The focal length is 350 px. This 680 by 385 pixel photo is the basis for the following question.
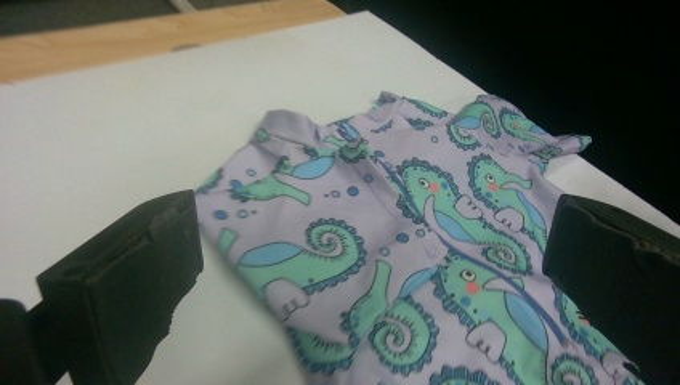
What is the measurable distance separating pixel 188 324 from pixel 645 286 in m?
0.188

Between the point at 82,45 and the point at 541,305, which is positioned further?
the point at 82,45

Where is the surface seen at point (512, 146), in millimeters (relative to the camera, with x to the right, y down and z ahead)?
(169, -46, 340)

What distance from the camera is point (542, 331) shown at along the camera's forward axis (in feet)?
0.689

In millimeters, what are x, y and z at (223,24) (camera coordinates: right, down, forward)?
(-139, -202, 414)

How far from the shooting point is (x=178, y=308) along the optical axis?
7.32 inches

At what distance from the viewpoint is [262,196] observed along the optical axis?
23.3 cm

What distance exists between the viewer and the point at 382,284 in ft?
0.687

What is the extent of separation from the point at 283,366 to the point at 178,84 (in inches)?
9.62

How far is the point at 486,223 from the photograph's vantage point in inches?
10.66

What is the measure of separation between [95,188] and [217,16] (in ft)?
0.968

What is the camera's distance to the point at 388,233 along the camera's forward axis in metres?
0.236

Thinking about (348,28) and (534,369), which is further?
(348,28)

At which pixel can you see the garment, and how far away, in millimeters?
(417, 241), 230 millimeters

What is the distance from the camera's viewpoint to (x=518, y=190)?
0.980 ft

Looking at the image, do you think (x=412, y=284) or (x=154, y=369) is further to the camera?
(x=412, y=284)

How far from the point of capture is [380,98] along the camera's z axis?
0.344 meters

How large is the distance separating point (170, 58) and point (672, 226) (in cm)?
50.1
